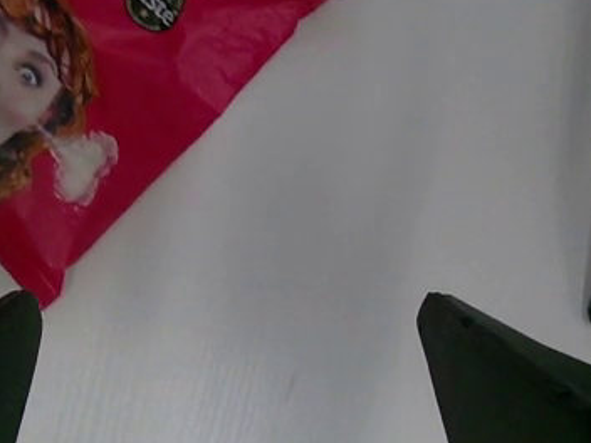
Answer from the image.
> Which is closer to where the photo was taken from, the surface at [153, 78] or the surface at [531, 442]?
The surface at [531, 442].
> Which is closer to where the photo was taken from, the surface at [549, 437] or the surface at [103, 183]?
The surface at [549, 437].
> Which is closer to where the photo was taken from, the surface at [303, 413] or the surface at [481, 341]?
The surface at [481, 341].
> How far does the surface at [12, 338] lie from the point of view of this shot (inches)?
About 4.9 in.
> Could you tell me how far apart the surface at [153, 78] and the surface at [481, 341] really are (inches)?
About 10.5 in.
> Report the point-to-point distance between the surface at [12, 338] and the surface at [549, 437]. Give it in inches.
About 3.8 in.
